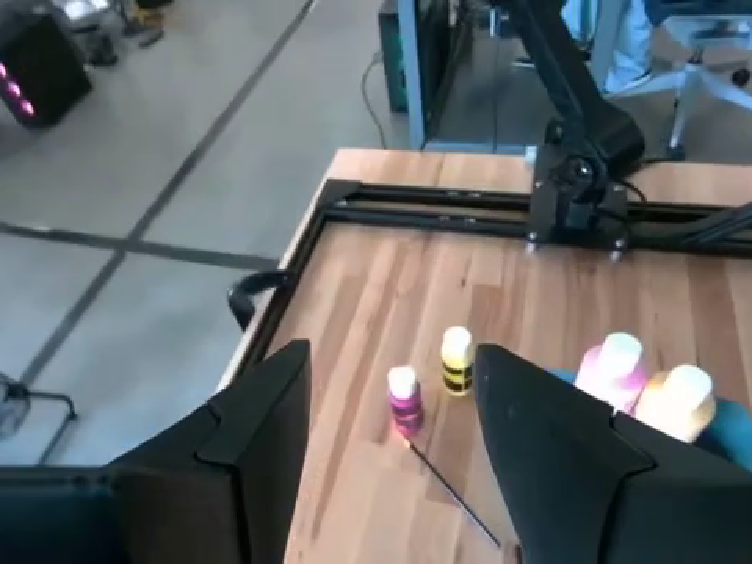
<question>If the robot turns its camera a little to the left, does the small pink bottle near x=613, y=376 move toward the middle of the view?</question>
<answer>no</answer>
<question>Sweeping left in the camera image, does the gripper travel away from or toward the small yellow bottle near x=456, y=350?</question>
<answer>away from</answer>
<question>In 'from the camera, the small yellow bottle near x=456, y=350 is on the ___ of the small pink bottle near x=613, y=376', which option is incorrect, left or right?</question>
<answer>right</answer>
